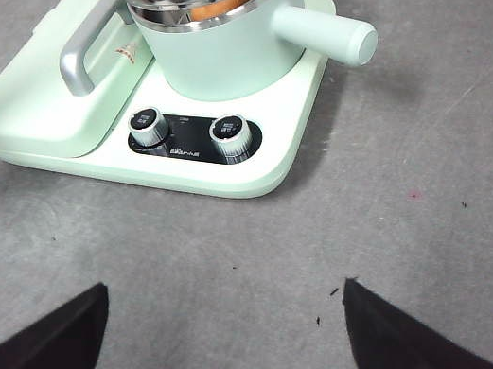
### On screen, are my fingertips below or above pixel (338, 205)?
Below.

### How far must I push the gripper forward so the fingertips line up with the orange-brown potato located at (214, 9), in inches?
10.0 inches.

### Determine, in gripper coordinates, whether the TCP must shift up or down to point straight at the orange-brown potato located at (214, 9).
Up.

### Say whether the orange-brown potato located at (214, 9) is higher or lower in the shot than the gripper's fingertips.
Higher.

